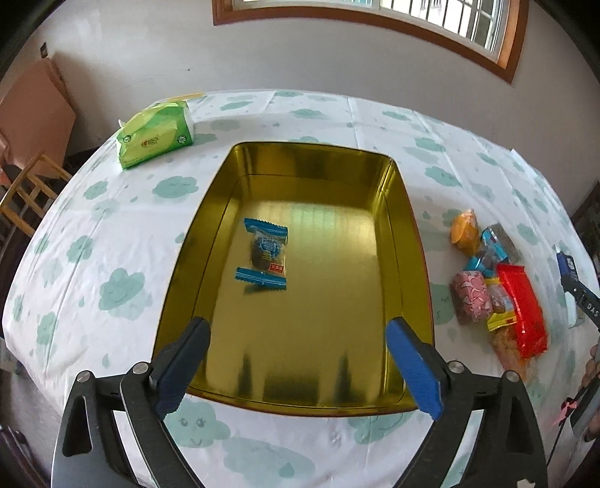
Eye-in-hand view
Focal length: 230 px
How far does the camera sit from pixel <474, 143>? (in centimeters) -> 38.9 cm.
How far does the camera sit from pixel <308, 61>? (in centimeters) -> 81.9 cm.
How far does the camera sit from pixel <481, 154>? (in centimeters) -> 36.1 cm.
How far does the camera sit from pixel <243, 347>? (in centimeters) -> 16.5 cm.
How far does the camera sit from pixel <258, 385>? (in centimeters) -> 15.1 cm.
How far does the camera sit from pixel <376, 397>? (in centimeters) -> 14.6 cm.
